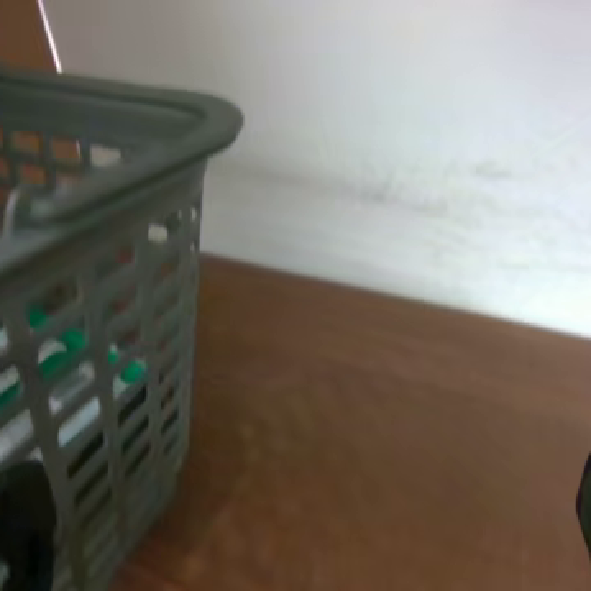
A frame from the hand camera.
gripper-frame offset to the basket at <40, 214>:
left 9 centimeters, up 2 centimeters, forward 10 centimeters
